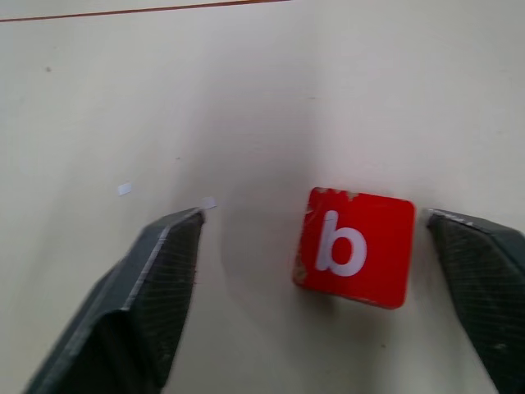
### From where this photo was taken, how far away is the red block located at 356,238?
0.092 m

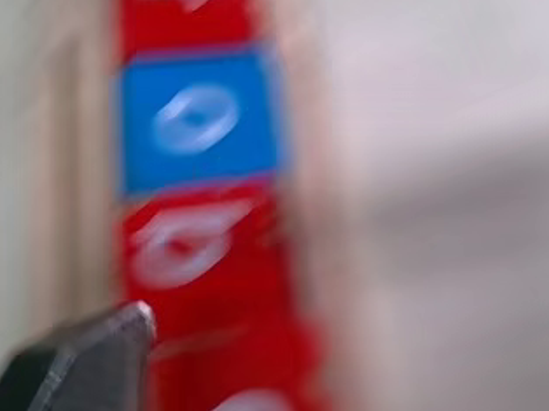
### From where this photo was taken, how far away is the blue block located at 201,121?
0.139 m

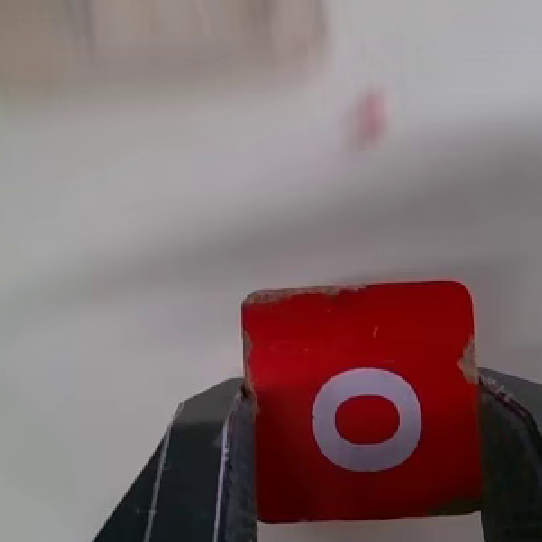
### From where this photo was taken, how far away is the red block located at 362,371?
0.095 m

